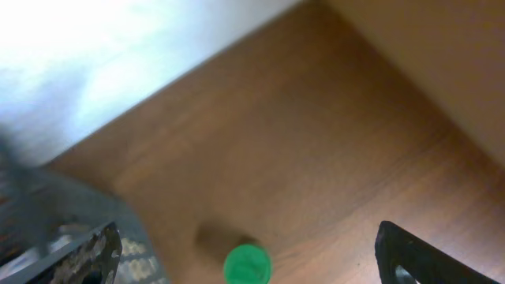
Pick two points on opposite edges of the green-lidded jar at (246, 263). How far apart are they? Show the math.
Real span ≈ 6.5 cm
Edges: (224, 263), (271, 263)
Span in the image = 271 - 224 = 47 px
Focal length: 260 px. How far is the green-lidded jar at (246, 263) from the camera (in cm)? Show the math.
Depth = focal length × real span / span in the image = 260 × 6.5 / 47 = 36.0 cm
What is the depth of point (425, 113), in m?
0.461
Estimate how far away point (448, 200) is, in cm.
41.7
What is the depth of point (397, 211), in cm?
41.9
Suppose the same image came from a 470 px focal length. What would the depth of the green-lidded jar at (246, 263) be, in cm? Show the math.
Depth = focal length × real span / span in the image = 470 × 6.5 / 47 = 65.0 cm
